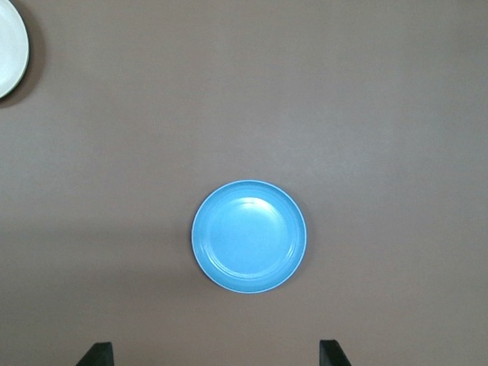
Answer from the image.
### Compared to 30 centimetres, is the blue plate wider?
no

